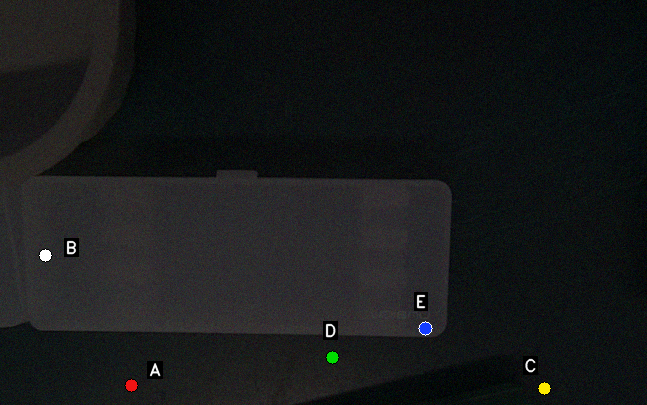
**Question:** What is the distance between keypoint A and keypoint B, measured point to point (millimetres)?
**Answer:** about 76 millimetres

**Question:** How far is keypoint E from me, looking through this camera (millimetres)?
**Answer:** about 222 millimetres

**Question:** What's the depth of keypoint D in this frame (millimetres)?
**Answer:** about 247 millimetres

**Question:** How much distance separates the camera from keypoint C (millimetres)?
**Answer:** about 248 millimetres

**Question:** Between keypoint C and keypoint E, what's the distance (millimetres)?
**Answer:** about 81 millimetres

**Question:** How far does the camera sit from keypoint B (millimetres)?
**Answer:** about 221 millimetres

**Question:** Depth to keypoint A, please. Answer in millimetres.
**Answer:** about 244 millimetres

